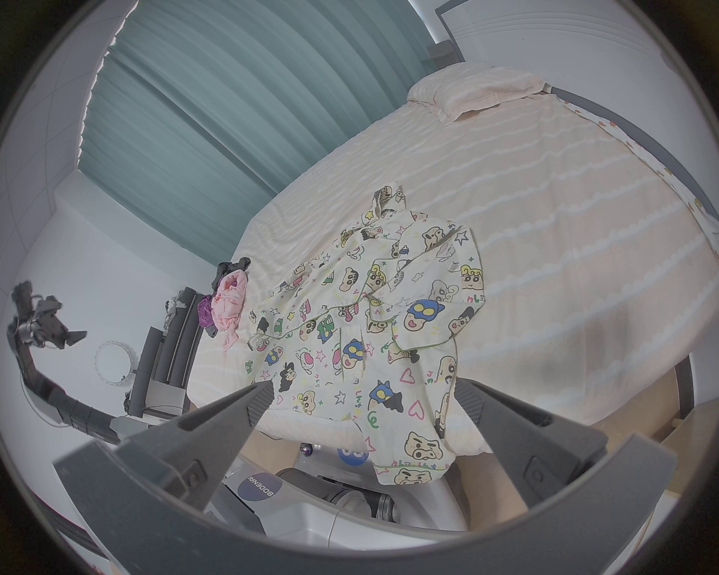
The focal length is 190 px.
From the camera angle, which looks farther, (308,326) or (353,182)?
(353,182)

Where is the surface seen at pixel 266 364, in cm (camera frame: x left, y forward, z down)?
(22.7, 42.5, 18.5)

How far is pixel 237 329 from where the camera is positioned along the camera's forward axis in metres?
0.640

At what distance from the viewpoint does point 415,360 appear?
24.2cm

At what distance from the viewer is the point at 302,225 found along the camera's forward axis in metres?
0.708

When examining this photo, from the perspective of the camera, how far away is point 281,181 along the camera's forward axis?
1.536 meters

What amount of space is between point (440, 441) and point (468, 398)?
0.174 meters

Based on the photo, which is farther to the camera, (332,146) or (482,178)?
(332,146)

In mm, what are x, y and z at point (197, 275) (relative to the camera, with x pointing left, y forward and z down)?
(2249, 2209, -169)

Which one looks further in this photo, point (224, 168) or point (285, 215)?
point (224, 168)

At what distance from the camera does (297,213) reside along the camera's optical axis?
81.9cm

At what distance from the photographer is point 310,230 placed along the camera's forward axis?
63.8cm

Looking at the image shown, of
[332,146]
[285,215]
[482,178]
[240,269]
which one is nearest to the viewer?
[482,178]

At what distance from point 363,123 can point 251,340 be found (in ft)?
5.158

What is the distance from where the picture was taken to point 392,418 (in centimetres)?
21.4

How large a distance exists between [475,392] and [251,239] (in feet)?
4.560

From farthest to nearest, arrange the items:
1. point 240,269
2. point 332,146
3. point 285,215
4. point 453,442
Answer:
1. point 332,146
2. point 285,215
3. point 240,269
4. point 453,442

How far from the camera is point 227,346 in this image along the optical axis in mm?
624

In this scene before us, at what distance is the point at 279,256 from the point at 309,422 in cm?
57.3

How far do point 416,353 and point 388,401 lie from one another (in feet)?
0.236

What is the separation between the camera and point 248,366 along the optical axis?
0.455m

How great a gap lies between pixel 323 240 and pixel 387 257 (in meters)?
0.252

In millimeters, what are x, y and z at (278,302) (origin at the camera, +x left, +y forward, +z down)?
(219, 496, 38)
